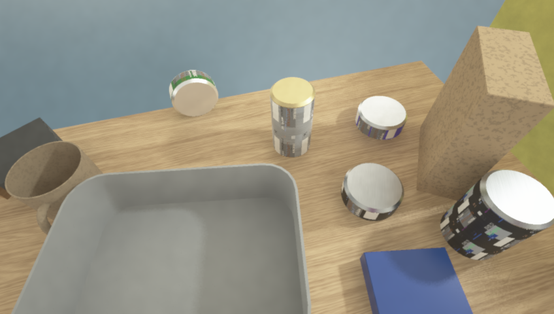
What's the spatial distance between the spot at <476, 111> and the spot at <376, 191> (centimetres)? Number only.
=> 15.5
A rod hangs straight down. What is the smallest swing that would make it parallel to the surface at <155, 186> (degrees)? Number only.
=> 0
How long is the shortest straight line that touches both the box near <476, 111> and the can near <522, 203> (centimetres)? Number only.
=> 1.5
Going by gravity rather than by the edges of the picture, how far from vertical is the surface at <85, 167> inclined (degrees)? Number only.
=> 0
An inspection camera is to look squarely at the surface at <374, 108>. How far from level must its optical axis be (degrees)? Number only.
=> 90
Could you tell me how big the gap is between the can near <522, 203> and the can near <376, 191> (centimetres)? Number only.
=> 5.9
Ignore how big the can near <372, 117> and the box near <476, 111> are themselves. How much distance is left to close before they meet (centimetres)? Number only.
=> 3.1
